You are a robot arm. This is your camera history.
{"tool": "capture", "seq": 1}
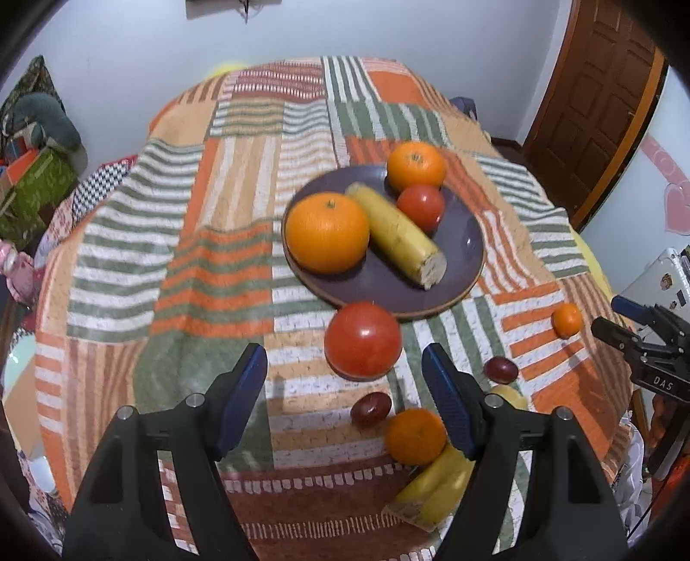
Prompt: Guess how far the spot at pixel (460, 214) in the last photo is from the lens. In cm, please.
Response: approx. 25.6 cm

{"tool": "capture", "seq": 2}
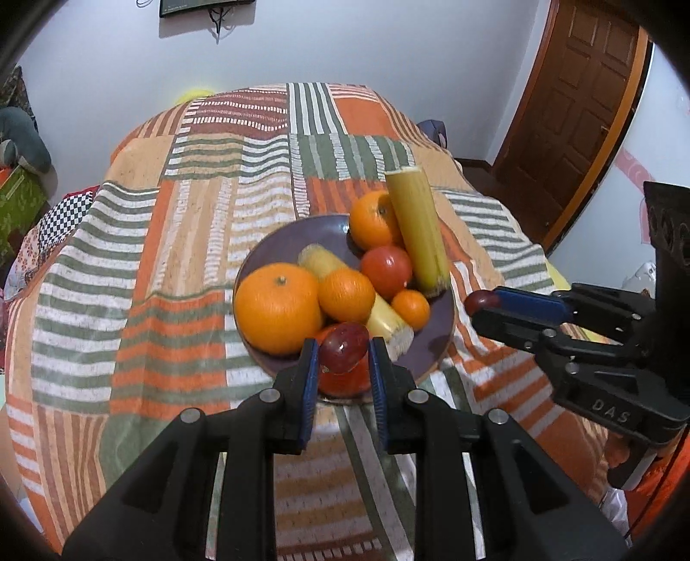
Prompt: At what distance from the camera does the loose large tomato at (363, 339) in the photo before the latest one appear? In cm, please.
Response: approx. 14.9 cm

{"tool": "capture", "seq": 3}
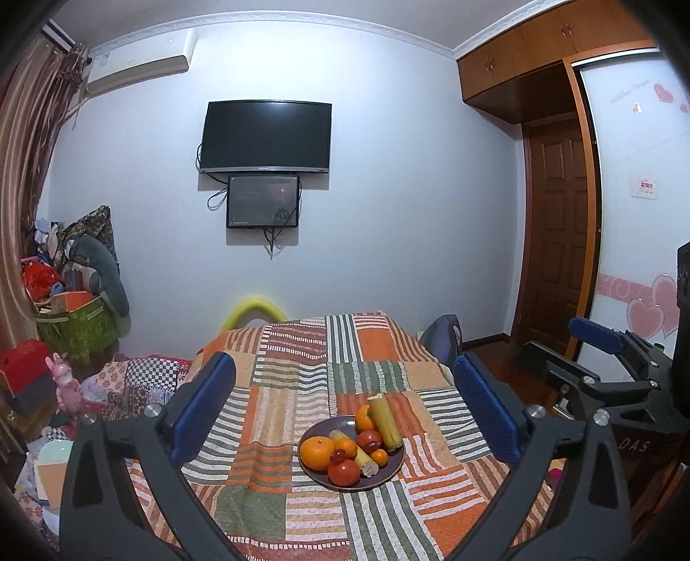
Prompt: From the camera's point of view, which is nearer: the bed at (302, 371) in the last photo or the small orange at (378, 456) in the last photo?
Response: the small orange

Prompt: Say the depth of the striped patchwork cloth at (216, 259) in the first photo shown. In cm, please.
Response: approx. 22.3 cm

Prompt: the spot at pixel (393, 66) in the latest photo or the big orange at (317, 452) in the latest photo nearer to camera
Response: the big orange at (317, 452) in the latest photo

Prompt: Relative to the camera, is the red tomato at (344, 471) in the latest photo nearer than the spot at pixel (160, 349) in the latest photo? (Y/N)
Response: Y

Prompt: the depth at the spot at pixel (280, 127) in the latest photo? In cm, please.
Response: approx. 126.2 cm

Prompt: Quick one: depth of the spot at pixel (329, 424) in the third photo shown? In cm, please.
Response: approx. 47.9 cm

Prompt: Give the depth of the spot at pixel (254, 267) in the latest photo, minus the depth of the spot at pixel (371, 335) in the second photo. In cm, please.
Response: 126.2 cm

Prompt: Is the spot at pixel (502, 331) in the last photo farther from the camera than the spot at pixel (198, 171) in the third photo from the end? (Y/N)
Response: Y

